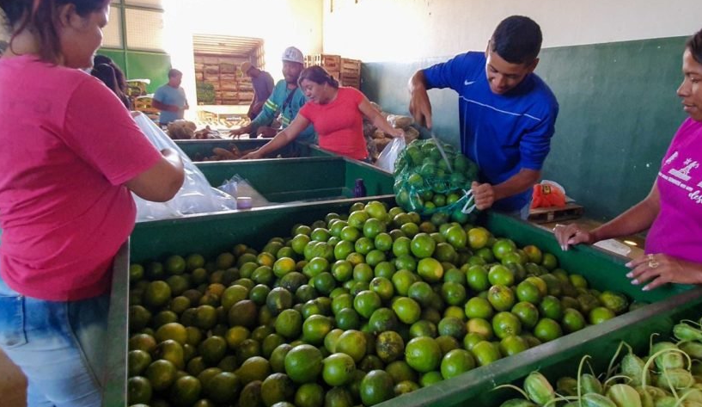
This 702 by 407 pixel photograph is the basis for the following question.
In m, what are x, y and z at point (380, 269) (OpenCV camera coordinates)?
(0.11, 0.24, 1.66)

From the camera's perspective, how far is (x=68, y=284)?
4.70ft

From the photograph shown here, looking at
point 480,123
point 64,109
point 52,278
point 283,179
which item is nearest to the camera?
point 64,109

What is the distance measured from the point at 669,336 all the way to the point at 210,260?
171 cm

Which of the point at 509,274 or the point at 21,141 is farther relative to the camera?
the point at 509,274

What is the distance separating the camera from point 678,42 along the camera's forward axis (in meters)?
3.91

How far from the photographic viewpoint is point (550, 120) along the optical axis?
218 centimetres

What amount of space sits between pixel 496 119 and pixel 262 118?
315cm

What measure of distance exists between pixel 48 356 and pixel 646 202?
2.24m

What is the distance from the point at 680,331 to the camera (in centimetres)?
116

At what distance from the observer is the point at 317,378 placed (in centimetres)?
127

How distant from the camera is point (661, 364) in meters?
0.98

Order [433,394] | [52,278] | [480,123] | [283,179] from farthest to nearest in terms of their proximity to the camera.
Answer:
[283,179] → [480,123] → [52,278] → [433,394]

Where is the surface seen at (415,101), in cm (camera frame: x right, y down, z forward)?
(39, -61, 263)

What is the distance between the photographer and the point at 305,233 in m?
2.05

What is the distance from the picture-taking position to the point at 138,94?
9.83m

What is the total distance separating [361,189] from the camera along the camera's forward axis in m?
2.94

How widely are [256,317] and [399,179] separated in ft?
3.23

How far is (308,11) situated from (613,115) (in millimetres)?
10743

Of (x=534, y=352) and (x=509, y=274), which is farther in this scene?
(x=509, y=274)

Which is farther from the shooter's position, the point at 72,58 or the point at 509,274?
the point at 509,274

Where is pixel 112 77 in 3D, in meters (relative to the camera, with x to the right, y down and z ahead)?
(-1.85, -1.00, 3.69)

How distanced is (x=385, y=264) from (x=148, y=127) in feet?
5.76
